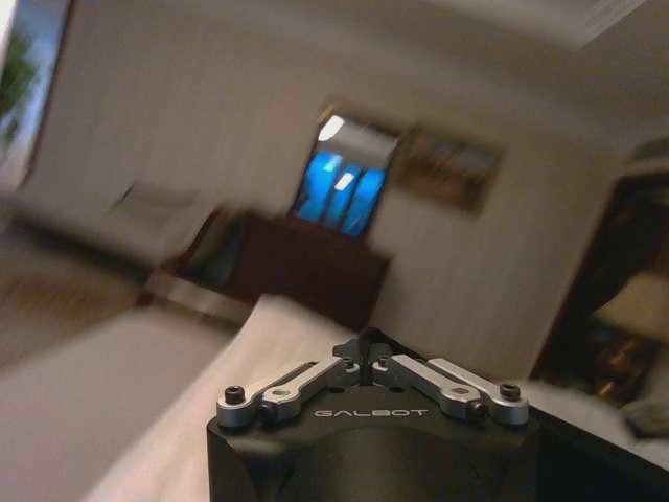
Input: Tell me whether the surface at x=325, y=78 is closer to the camera than the surface at x=650, y=82.
Output: no
Input: What's the camera depth reading for the surface at x=444, y=310? Round it. Spell it out.
Output: three hundred fifty-six centimetres
Input: Depth of the surface at x=194, y=111 from the viewer? Round it. Spell it out.
Output: three hundred forty-eight centimetres
Input: Please tell me the depth of the surface at x=162, y=92 as seen from the camera. Round it. Spell it out.
Output: three hundred forty-eight centimetres
Input: the camera and the surface at x=42, y=338 less than 83 centimetres apart?
Output: no
